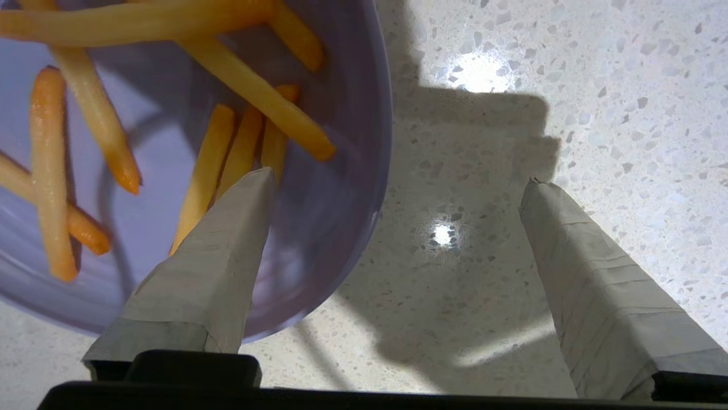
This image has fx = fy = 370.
distance from the spot at (133, 115) to the fries at (250, 90) is roughly 56 millimetres
distance from the spot at (439, 257) to the spot at (162, 207) is roughly 120 millimetres
distance from the spot at (672, 282) to the spot at (671, 56) is roughly 90 millimetres
distance from the spot at (254, 94) to the spot at (572, 184) is roughly 117 millimetres
The depth at the spot at (672, 282) is 147 millimetres.
The fries at (250, 90) lie at roughly 120 millimetres from the camera.
